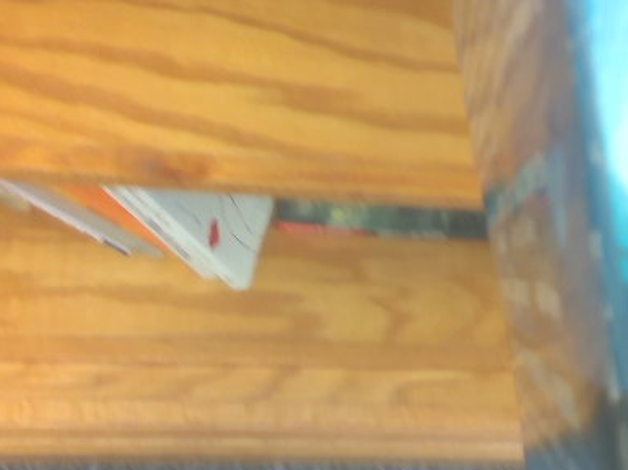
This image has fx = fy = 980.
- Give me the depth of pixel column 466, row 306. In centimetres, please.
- 98.3 centimetres
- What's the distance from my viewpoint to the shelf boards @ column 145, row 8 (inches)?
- 23.3 inches
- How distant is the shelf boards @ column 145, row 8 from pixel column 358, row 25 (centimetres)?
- 12.9 centimetres
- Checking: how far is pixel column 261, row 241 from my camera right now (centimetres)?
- 96.3 centimetres
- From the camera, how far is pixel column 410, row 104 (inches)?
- 23.7 inches
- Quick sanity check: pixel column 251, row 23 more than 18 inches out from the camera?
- yes
